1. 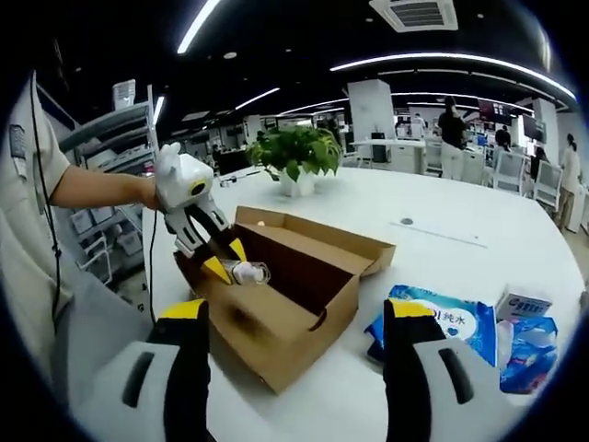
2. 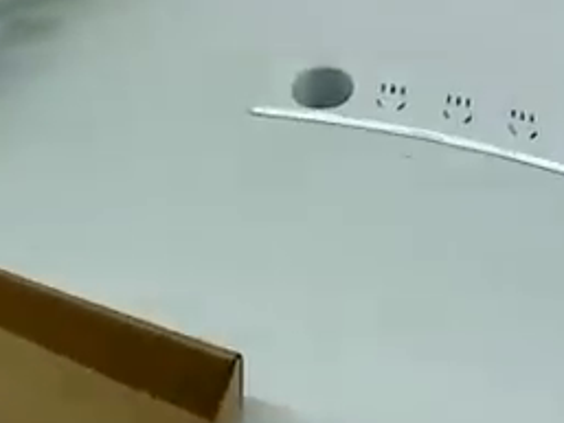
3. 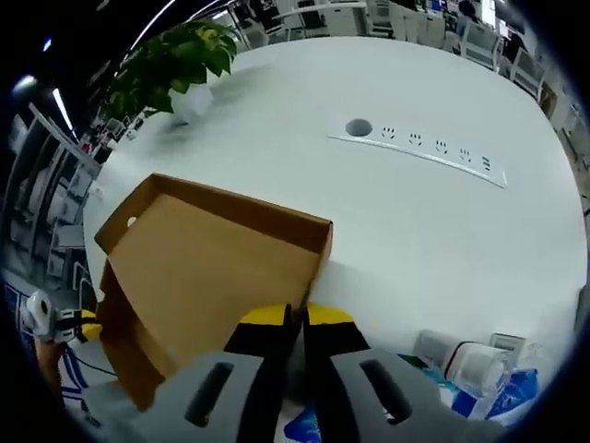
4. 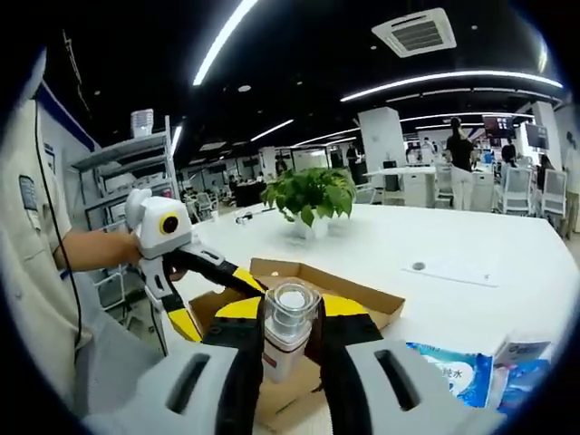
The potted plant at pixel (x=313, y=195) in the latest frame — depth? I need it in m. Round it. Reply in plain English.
It's roughly 0.70 m from the lens.
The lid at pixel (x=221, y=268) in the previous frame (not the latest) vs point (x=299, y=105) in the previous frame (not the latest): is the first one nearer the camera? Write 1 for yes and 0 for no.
1
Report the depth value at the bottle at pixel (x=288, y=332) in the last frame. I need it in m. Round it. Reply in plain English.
Somewhere near 0.10 m.
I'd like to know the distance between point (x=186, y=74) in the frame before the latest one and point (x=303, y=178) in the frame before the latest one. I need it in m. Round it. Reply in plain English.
Straight line: 0.37 m.
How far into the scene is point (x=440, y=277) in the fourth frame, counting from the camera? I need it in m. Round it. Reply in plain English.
0.35 m, roughly.
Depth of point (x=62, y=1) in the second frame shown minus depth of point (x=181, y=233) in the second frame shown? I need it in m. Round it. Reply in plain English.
Estimated 0.23 m.
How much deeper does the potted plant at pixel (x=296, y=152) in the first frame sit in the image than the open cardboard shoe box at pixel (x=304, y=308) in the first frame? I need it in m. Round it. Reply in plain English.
I'd say 0.40 m.
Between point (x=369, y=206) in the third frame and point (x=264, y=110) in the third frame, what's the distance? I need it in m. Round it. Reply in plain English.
About 0.29 m, straight-line.
